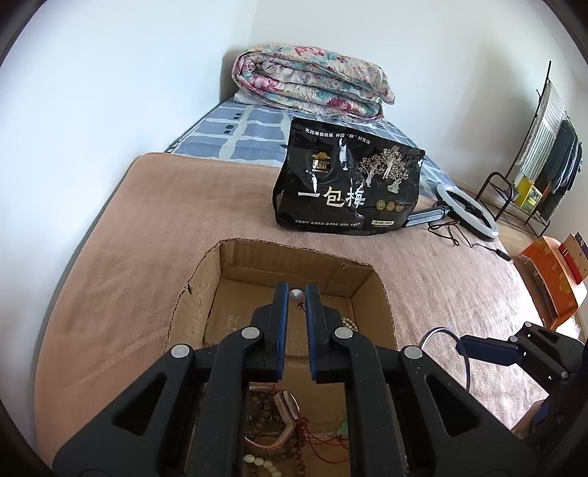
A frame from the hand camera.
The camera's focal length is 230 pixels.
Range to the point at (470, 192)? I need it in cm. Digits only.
170.5

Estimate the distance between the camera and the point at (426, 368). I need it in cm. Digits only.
5.4

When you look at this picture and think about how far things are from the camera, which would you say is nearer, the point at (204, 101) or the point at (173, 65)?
point at (173, 65)

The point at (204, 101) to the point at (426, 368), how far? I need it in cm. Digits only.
86.7

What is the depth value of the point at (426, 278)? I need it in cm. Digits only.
31.1

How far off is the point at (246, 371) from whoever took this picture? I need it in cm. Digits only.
6.4

